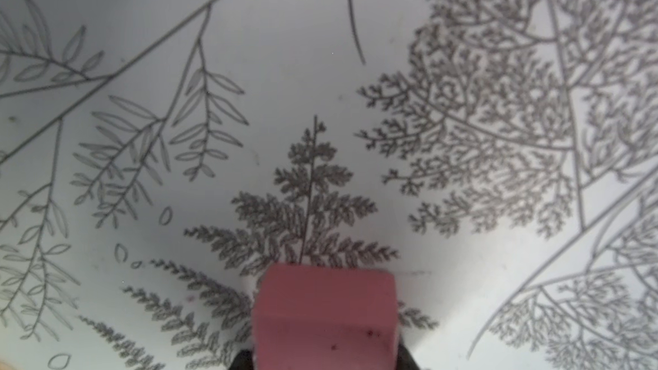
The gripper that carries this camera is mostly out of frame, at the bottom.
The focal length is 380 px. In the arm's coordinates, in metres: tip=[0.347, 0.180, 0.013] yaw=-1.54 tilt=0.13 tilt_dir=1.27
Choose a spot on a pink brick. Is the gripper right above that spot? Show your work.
Pink brick: at (325, 326)
Where the gripper would land: (320, 369)
Error right in the image ≈ 0.002 m
Error up in the image ≈ 0.022 m
Image right, in the arm's axes = (cos(yaw), sin(yaw)) = (cos(-1.54), sin(-1.54)) = (0.031, -1.000)
Image up, in the arm's axes = (-sin(yaw), cos(yaw)) = (1.000, 0.031)
Move = error right · image right + error up · image up = 0.002 · (0.031, -1.000) + 0.022 · (1.000, 0.031) = (0.022, -0.001) m
New position = tip + move = (0.347, 0.180) + (0.022, -0.001) = (0.369, 0.179) m
Length of the move = √(0.022² + (-0.001)²) = 0.022 m
Lined up (within 0.02 m)? 0.022 ≥ 0.02, so no
